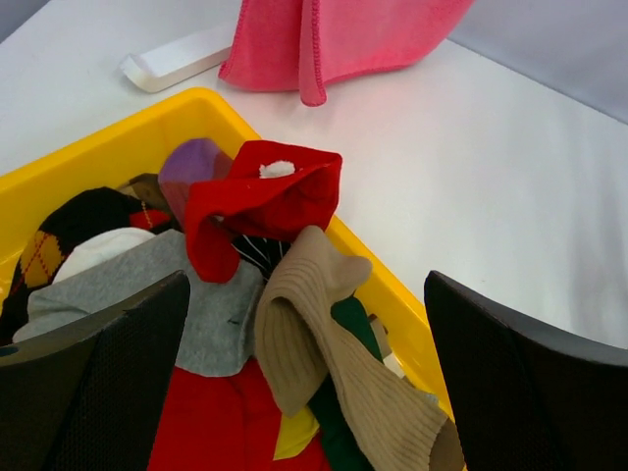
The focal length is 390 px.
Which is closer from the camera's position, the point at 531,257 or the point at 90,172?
the point at 90,172

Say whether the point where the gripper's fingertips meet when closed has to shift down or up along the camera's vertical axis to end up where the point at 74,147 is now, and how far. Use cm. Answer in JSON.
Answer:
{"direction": "up", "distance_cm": 7.8}

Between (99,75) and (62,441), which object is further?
(99,75)

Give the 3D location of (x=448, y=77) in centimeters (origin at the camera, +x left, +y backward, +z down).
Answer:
(-17.1, -48.8, -20.5)

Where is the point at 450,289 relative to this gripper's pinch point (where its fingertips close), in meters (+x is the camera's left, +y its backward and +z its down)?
(-0.048, 0.022, -0.001)

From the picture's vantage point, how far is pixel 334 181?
231 millimetres

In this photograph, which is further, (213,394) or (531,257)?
(531,257)

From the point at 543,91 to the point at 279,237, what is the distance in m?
0.469

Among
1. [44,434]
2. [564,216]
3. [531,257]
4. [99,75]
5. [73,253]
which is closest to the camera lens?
[44,434]

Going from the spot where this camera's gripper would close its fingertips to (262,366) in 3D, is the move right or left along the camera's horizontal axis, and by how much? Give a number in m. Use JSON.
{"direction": "left", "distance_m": 0.024}

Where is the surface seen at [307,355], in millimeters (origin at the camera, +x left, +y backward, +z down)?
(4, -212, 65)

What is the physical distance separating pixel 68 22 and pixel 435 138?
395mm

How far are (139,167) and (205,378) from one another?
17.7 centimetres

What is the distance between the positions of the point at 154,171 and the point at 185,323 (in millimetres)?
150

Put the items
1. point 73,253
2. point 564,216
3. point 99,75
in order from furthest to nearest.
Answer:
point 564,216
point 99,75
point 73,253

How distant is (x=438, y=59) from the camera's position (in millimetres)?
498

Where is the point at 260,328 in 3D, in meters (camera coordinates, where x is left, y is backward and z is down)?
(0.027, -0.189, 0.044)

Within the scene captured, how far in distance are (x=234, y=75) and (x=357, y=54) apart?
13.2cm

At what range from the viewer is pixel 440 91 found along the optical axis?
472mm

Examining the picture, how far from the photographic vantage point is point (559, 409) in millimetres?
71

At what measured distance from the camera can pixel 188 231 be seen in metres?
0.208

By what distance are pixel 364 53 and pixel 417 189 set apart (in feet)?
0.502

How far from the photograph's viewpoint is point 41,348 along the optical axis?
7.6 centimetres

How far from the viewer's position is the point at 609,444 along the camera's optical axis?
6.2 centimetres

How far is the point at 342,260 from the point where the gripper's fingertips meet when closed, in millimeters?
98

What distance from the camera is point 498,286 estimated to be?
0.374m

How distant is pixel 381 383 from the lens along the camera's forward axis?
254 mm
